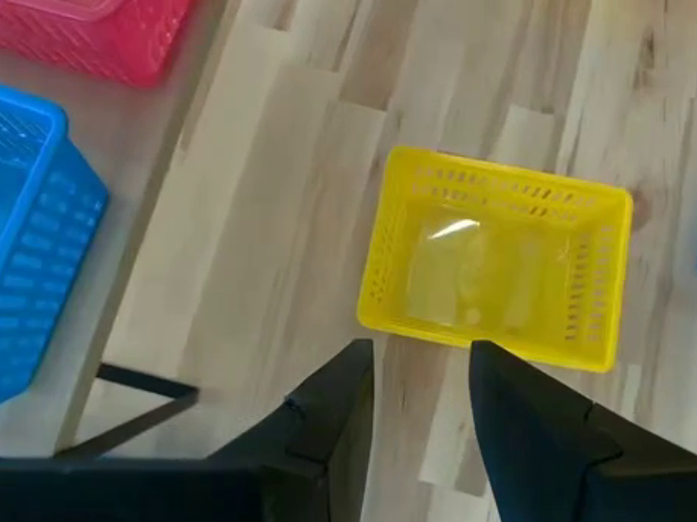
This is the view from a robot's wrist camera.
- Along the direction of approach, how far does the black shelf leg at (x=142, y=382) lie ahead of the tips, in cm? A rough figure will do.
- about 20 cm
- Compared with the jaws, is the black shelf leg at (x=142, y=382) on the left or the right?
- left
